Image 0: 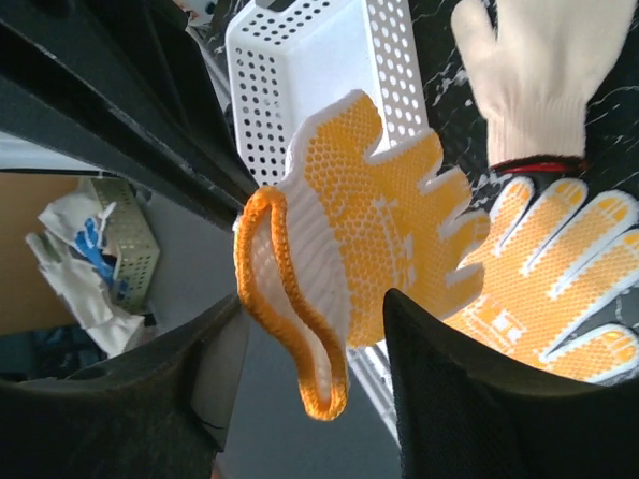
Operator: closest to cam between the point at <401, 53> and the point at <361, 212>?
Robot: The point at <361, 212>.
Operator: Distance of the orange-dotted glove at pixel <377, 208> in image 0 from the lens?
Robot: Roughly 162mm.
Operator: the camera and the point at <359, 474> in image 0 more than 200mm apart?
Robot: Yep.
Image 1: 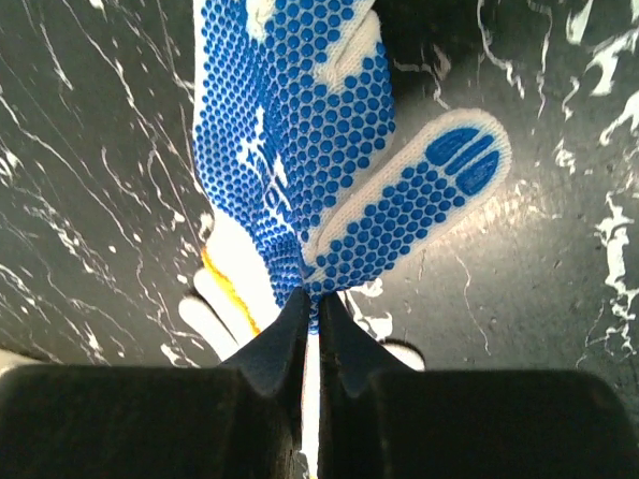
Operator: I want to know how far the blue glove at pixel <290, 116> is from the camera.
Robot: Roughly 116mm.
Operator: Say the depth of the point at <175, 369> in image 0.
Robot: Roughly 75mm.
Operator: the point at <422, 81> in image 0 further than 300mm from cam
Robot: Yep.
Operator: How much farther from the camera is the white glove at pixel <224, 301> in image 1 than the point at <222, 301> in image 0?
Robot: 131mm.
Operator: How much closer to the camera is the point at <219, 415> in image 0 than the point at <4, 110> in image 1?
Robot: 123mm.
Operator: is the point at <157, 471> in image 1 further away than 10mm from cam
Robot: Yep.
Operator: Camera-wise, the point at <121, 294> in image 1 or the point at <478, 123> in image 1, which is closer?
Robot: The point at <478, 123> in image 1.
